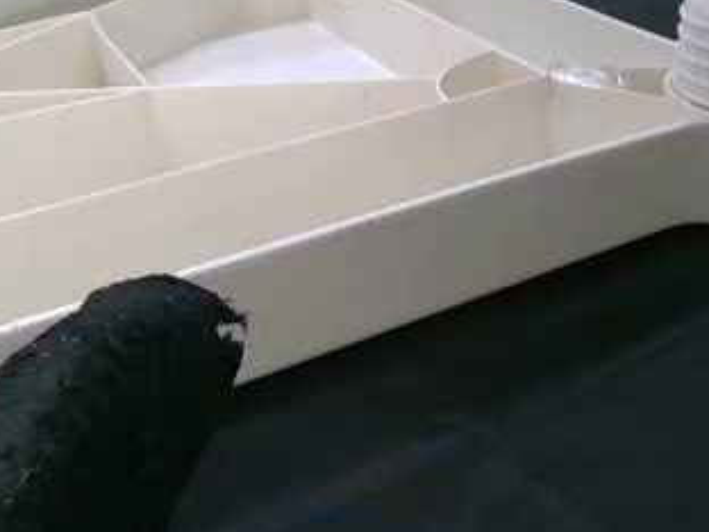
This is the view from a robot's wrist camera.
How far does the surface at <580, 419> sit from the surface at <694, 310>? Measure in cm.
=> ~5 cm
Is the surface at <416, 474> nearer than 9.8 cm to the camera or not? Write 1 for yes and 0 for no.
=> 0
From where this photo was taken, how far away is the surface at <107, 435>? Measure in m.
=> ~0.08 m
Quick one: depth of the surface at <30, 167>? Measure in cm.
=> ~26 cm
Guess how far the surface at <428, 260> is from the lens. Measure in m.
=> ~0.21 m
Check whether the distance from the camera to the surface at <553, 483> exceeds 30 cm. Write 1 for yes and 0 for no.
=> 0
